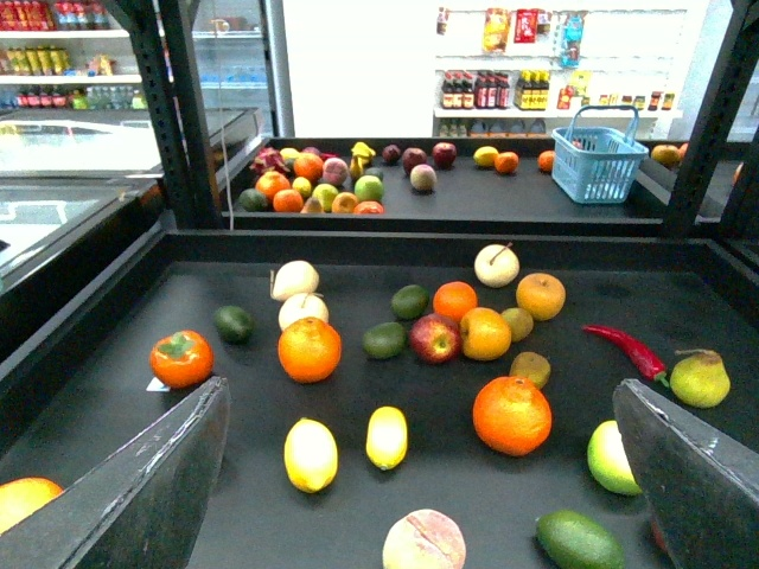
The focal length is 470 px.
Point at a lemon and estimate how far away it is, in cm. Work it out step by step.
Pixel: (310, 443)
Edges: (310, 420), (310, 492)
Apparent span = 492 - 420 = 72 px
Physical span ~ 8.4 cm
Depth = focal length * physical span / apparent span = 470 * 8.4 / 72 = 54.8 cm
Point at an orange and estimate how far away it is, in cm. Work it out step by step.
Pixel: (512, 417)
Edges: (473, 416), (552, 416)
Apparent span = 552 - 473 = 79 px
Physical span ~ 9.7 cm
Depth = focal length * physical span / apparent span = 470 * 9.7 / 79 = 57.7 cm
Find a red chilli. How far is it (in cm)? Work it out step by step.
Pixel: (638, 352)
Edges: (598, 325), (666, 377)
Apparent span = sqrt((666 - 598)**2 + (377 - 325)**2) = 86 px
Physical span ~ 14.6 cm
Depth = focal length * physical span / apparent span = 470 * 14.6 / 86 = 79.8 cm
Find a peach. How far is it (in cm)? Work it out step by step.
Pixel: (425, 539)
Edges: (386, 538), (463, 538)
Apparent span = 463 - 386 = 77 px
Physical span ~ 7.6 cm
Depth = focal length * physical span / apparent span = 470 * 7.6 / 77 = 46.4 cm
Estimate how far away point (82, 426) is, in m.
0.657
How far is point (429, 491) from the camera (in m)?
0.563
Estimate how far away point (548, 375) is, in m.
0.700
